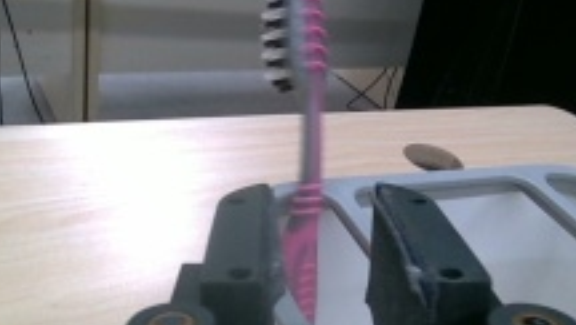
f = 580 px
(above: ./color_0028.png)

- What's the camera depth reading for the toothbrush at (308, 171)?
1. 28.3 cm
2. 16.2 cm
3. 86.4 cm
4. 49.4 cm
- 2.
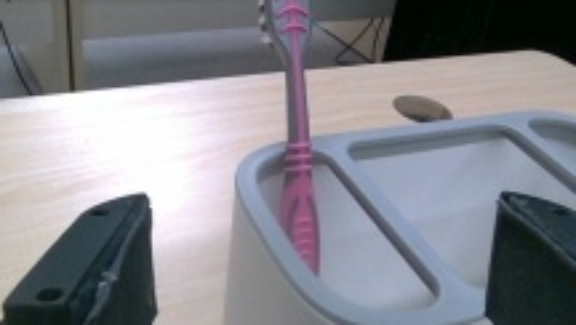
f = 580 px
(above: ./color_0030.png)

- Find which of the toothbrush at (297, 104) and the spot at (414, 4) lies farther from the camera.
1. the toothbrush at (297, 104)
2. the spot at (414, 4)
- 2.
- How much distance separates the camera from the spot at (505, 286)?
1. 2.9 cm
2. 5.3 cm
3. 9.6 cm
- 3.
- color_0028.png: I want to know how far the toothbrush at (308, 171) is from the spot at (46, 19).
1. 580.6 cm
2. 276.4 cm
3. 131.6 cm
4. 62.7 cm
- 3.
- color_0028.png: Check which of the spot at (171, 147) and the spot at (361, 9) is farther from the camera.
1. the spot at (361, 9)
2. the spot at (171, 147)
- 1.
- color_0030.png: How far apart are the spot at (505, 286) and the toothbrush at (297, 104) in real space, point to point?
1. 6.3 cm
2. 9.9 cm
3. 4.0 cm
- 2.
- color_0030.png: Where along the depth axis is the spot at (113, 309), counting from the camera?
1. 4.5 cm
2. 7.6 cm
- 2.
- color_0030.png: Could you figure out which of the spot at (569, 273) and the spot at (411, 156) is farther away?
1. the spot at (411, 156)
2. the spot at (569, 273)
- 1.
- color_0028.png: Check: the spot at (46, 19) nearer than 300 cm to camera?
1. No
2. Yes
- 2.
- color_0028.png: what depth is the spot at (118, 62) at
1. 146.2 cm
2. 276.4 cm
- 1.
